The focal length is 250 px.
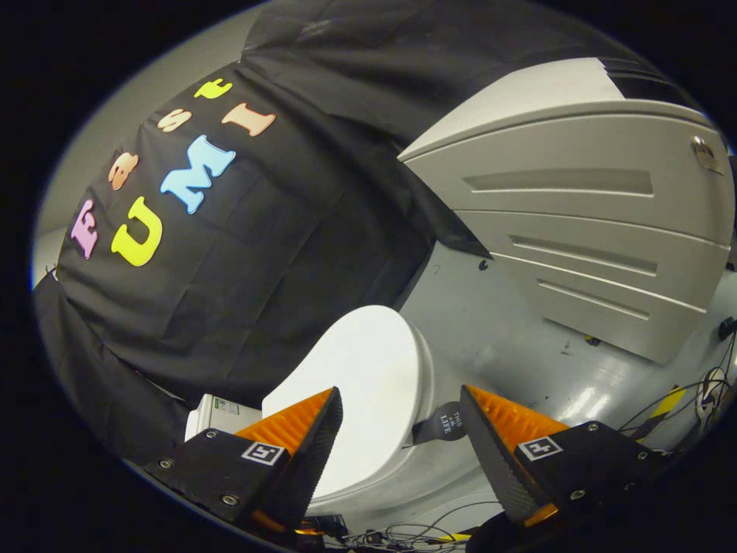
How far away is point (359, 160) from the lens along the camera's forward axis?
106.8 cm

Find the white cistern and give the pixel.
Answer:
(216,415)

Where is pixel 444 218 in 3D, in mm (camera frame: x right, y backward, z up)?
(339, -1089, 309)

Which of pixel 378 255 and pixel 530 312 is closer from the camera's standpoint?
pixel 530 312

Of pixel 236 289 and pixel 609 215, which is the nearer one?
pixel 609 215

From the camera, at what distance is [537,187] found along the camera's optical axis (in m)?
0.176

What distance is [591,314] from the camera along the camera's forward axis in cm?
28.1

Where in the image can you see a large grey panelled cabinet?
(596, 223)

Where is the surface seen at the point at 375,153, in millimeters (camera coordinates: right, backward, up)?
(11, -1050, 656)

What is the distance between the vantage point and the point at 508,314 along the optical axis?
1.998 ft

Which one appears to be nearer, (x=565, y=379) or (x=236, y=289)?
(x=565, y=379)

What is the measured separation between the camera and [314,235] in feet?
3.524

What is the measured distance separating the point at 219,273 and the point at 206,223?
0.267m

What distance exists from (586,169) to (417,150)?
0.623 feet

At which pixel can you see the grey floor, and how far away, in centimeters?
[511, 346], 54.3 centimeters

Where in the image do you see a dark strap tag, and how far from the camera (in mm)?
(444,422), 173 mm

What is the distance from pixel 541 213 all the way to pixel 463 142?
11.4 cm

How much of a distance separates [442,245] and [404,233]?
210 millimetres

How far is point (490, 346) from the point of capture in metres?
0.594

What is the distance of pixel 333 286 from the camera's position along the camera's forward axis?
110.7 centimetres

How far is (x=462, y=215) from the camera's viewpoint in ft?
1.113
